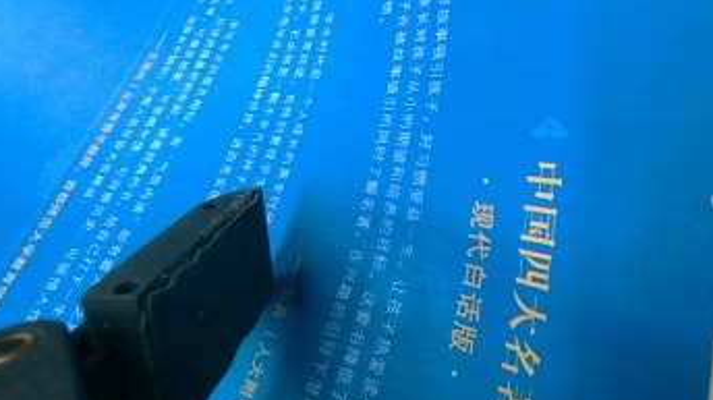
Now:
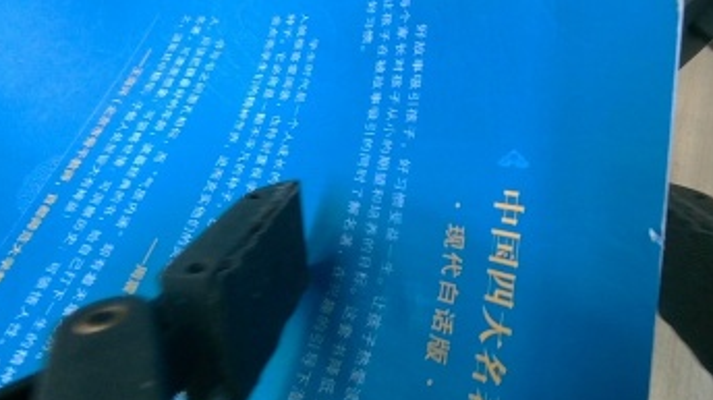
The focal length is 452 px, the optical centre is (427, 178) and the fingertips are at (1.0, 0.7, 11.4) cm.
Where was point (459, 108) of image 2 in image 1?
[482, 74]
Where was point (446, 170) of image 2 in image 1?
[469, 142]
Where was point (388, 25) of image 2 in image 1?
out of view
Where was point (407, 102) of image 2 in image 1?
[429, 74]
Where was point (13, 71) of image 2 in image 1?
[35, 59]
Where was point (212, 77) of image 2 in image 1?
[226, 58]
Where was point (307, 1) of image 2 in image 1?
out of view
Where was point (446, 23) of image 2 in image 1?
out of view
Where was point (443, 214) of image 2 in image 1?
[470, 191]
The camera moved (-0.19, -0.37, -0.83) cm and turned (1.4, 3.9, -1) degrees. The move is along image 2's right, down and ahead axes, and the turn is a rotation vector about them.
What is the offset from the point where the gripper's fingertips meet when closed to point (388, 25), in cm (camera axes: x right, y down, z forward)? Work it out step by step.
Same point in image 1: out of view, so can't triangulate
Depth ~ 12.0 cm
Right of the camera = (x - centre x) * depth / focal length = (388 - 427) * 12.0 / 452 = -1.0 cm
Down from the camera = (y - centre y) * depth / focal length = (25 - 178) * 12.0 / 452 = -4.1 cm
Offset = (right, down, depth) - fingertips = (-1.0, -4.1, 12.0) - (1.0, 0.7, 11.4) = (-2.0, -4.8, 0.6) cm
Between the fingers? no
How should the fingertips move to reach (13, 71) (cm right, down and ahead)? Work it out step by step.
Same point in image 1: (35, 59)
Lens distortion: small
Corrected for the turn = (35, 59) rotated by (-1.4, -3.9, 1) degrees = (-17, 56)
Shift in x = -17 - 13 = -30 px
Pixels from centre = -17 - 427 = -444 px
Depth = (focal length * move right - pixels from centre * move ahead) / shift = (452 * (-0.19) - (-444) * (-0.83)) / (-30) = (-85.88 - 368.52) / (-30) = -454.4 / (-30) = 15.1 cm
Right of the camera ~ -14.0 cm
Down from the camera ~ -3.6 cm
Offset = (right, down, depth) - fingertips = (-14.0, -3.6, 15.1) - (1.0, 0.7, 11.4) = (-15.0, -4.3, 3.7) cm
Between the fingers? no
